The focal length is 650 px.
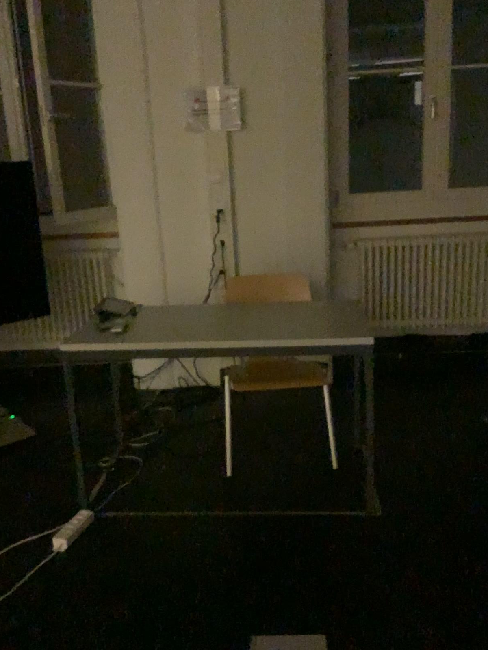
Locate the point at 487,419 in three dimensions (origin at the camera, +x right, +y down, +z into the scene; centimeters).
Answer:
(123, 48, 329)

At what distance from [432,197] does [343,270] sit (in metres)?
0.72

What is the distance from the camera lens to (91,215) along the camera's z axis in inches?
167

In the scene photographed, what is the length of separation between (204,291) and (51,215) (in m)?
1.27

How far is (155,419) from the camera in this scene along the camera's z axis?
359cm

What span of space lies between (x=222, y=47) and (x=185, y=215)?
93cm

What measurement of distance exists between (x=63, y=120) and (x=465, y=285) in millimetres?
2755

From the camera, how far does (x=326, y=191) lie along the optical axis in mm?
3669

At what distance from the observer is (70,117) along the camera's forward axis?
13.5ft

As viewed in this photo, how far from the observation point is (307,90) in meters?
3.50

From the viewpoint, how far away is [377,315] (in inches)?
168

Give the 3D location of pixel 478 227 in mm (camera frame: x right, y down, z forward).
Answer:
(1478, -615, 4094)

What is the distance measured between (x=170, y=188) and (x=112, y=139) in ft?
1.36

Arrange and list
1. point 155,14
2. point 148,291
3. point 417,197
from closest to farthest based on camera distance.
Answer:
point 155,14, point 148,291, point 417,197

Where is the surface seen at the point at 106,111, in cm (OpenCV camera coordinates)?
(-76, -118, 360)

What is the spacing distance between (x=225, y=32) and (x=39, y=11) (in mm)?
1314

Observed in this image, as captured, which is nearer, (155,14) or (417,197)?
(155,14)

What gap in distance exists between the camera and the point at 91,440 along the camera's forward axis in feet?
11.0

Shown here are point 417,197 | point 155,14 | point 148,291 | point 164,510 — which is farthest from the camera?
point 417,197

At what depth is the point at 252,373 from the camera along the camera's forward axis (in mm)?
2937

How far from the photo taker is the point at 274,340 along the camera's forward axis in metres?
2.51
